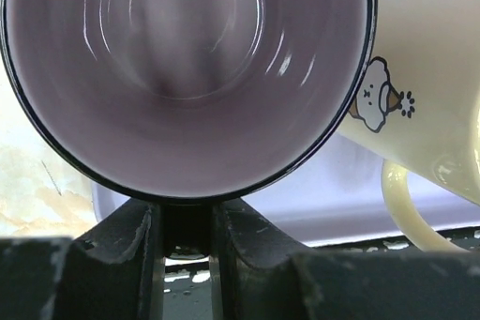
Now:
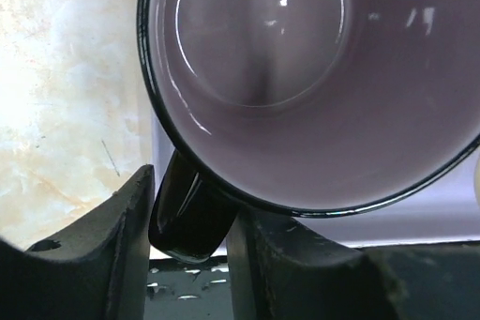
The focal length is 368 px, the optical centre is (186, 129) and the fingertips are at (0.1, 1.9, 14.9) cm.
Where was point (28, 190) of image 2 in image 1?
out of view
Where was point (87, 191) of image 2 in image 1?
[30, 212]
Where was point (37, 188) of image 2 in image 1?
out of view
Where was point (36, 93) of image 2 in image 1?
out of view
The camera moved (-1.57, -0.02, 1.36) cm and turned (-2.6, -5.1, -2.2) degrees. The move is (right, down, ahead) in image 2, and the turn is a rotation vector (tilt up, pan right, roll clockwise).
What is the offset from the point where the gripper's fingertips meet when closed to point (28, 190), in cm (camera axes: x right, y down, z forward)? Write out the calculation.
In image 1: out of view, so can't triangulate
Estimated depth ≈ 17.9 cm
Right of the camera = (x − centre x) × depth ÷ focal length = (28 − 186) × 17.9 ÷ 368 = -7.7 cm
Down from the camera = (y − centre y) × depth ÷ focal length = (190 − 129) × 17.9 ÷ 368 = 3.0 cm
From the fingertips = (right, down, depth) − fingertips = (-7.7, 3.0, 17.9) − (0.1, 1.9, 14.9) = (-7.8, 1.1, 3.0) cm
Between the fingers? no
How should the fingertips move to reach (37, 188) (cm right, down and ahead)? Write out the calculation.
In image 1: out of view, so can't triangulate
Estimated depth ≈ 17.9 cm
Right of the camera = (x − centre x) × depth ÷ focal length = (37 − 186) × 17.9 ÷ 368 = -7.2 cm
Down from the camera = (y − centre y) × depth ÷ focal length = (188 − 129) × 17.9 ÷ 368 = 2.9 cm
From the fingertips = (right, down, depth) − fingertips = (-7.2, 2.9, 17.9) − (0.1, 1.9, 14.9) = (-7.3, 1.0, 3.0) cm
Between the fingers? no
